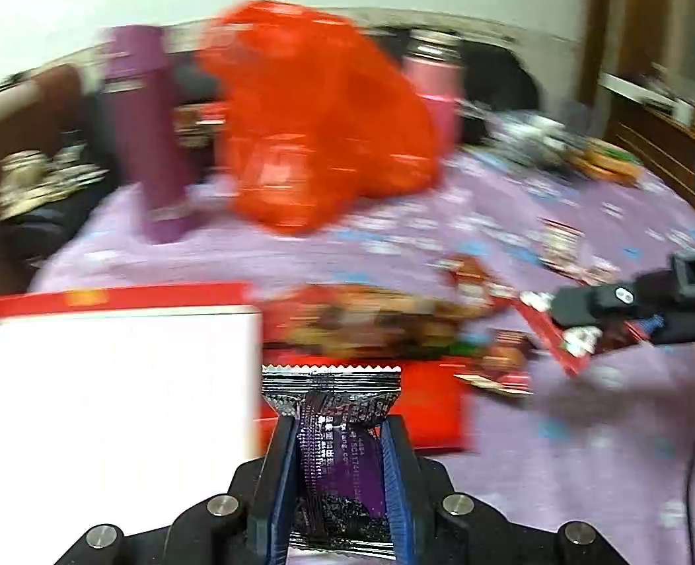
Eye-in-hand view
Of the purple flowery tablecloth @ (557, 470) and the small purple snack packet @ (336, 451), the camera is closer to the small purple snack packet.
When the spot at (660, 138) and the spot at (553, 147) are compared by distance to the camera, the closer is the spot at (553, 147).
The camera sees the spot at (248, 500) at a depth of 77 millimeters.
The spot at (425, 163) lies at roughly 453 millimeters from the camera.
